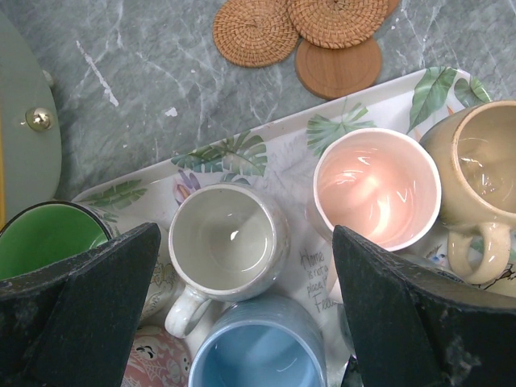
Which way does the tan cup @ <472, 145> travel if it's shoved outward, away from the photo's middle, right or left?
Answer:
right
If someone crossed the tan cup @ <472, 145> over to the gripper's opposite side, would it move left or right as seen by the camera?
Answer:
left
